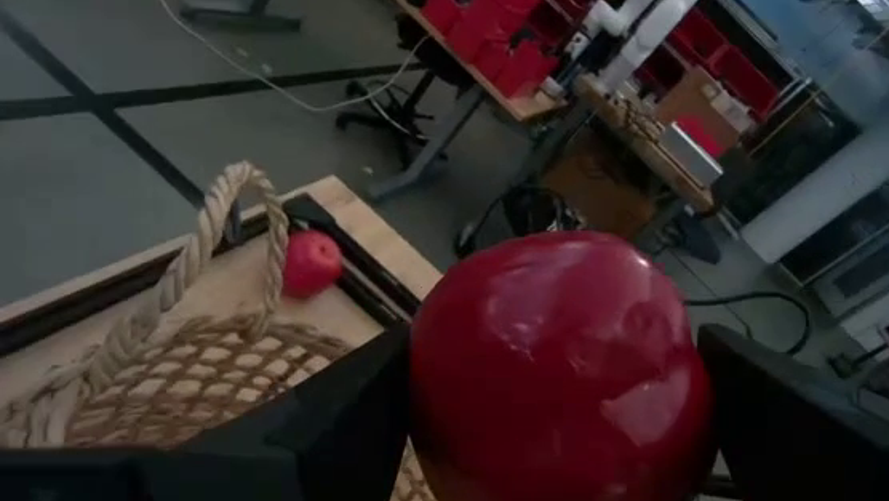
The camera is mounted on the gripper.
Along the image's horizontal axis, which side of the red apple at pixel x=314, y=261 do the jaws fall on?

right

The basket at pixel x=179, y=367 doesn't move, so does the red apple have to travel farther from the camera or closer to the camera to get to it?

closer

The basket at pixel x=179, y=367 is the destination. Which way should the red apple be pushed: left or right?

left

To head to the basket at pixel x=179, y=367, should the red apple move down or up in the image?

down

